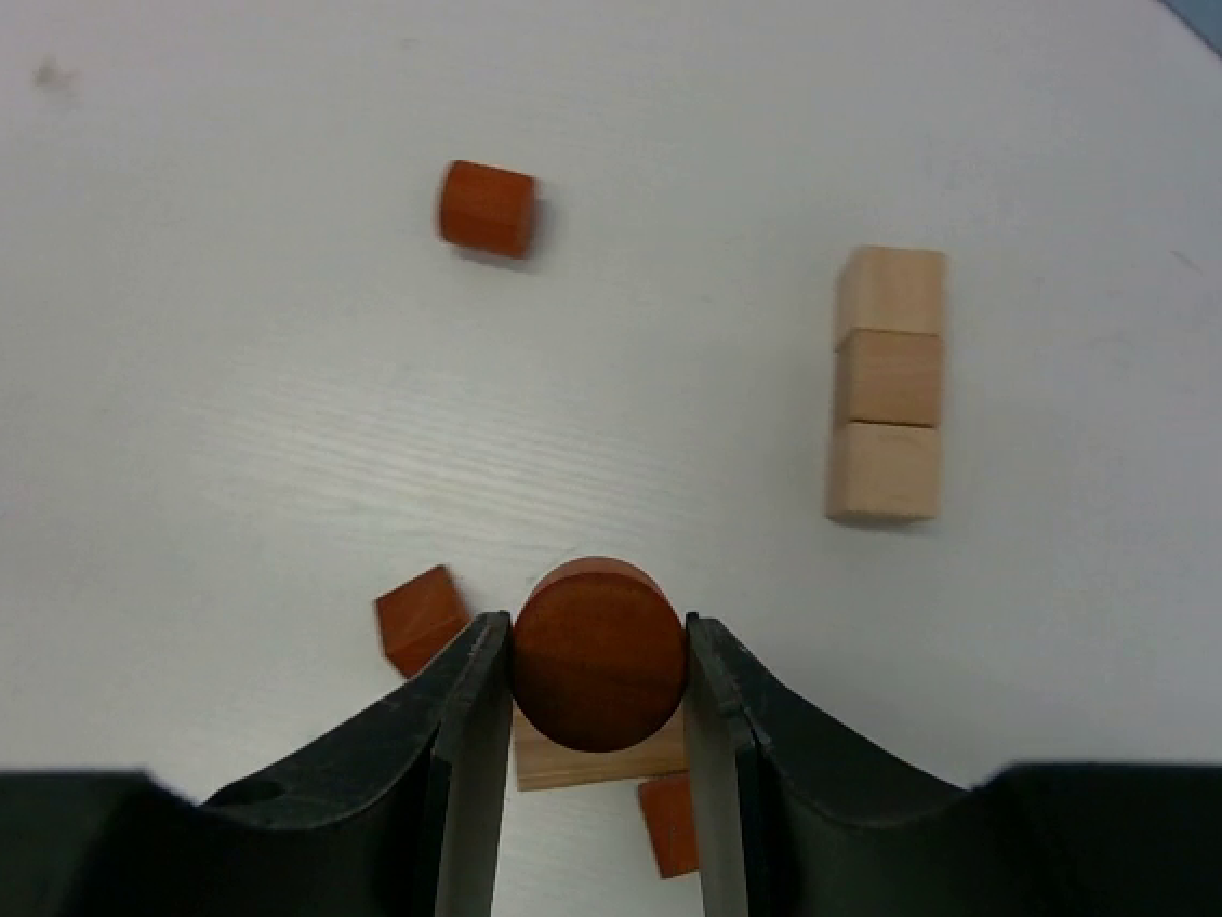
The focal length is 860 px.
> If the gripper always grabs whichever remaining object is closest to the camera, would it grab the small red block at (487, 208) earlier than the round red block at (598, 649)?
no
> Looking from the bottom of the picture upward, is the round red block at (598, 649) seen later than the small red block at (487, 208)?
no
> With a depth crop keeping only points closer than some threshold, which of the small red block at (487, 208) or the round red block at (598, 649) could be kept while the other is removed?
the round red block
